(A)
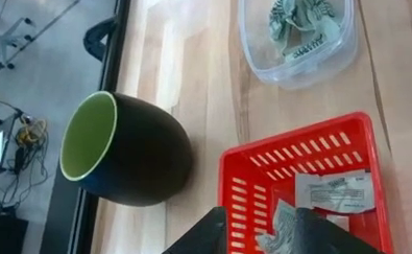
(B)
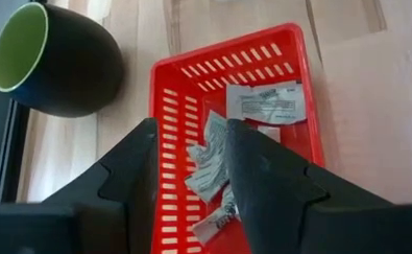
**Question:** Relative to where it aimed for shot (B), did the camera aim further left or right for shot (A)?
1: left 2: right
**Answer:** 1

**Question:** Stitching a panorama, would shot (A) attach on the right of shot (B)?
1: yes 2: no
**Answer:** 2

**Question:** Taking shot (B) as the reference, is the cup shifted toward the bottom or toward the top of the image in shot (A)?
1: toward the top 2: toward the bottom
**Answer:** 2

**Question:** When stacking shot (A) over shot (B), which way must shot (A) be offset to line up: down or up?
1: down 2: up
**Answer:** 2

